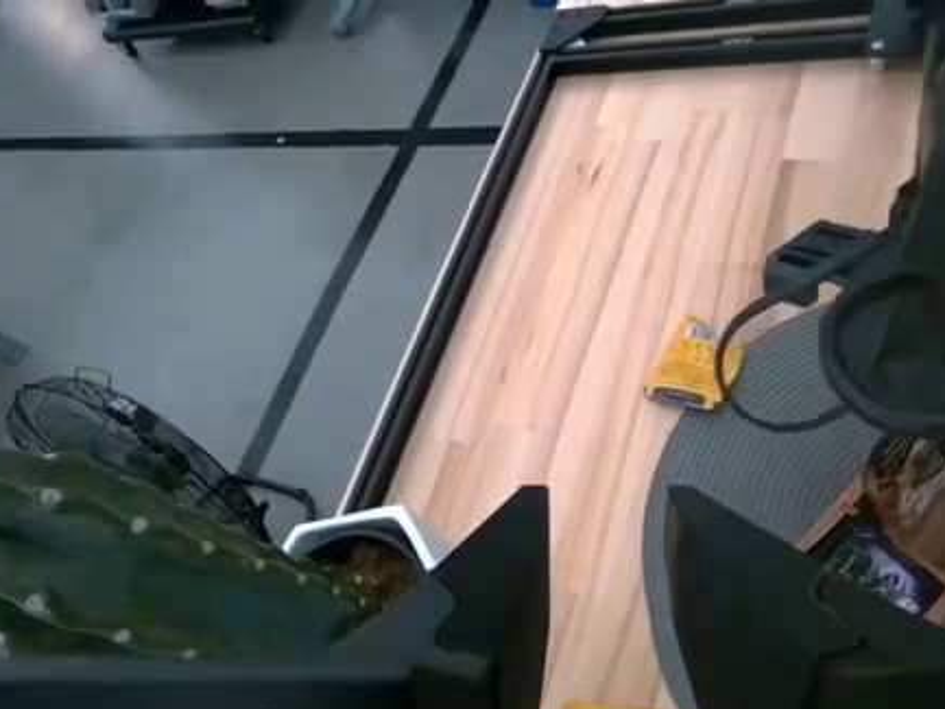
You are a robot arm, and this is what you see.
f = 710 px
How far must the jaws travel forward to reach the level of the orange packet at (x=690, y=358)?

Approx. 40.8cm.

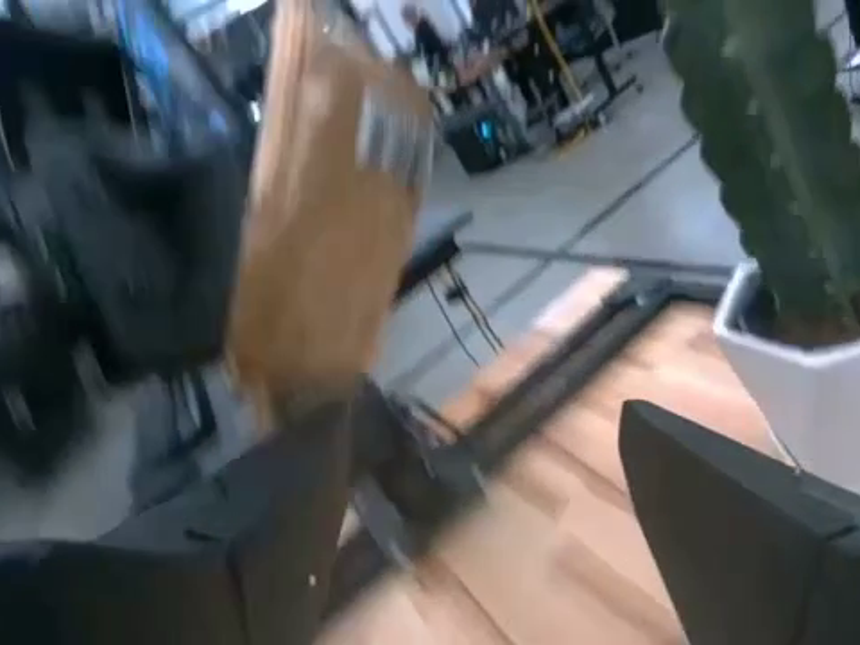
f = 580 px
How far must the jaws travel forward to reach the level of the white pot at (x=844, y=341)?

Approx. 21.5cm.

